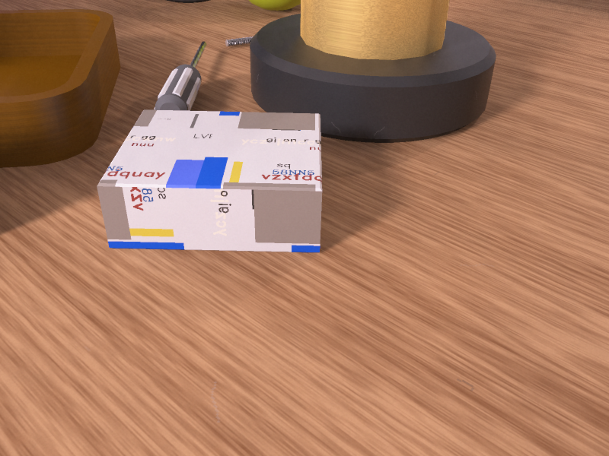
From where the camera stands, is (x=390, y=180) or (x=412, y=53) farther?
(x=412, y=53)

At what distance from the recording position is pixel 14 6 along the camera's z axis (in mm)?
520

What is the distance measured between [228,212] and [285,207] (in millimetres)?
21

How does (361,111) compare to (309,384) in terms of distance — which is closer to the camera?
(309,384)

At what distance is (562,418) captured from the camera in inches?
6.33

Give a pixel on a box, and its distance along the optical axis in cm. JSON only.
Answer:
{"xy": [216, 182], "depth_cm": 20.8}

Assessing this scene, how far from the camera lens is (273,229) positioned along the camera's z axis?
0.22 m

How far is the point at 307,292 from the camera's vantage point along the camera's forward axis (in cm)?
20.3

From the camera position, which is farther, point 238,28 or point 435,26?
point 238,28

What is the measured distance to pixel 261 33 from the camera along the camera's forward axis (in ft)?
1.11

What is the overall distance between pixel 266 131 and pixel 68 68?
0.20 metres

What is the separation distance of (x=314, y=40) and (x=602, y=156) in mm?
159

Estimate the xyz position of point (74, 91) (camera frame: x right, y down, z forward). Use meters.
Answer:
(-0.106, -0.063, 0.273)

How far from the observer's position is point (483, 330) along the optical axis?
0.19 meters

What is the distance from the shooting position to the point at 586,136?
314mm

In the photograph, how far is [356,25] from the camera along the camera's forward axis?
29.7cm

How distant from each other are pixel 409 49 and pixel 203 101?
121 mm

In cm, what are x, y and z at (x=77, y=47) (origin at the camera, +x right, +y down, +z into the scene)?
(-15.3, -12.2, 39.9)
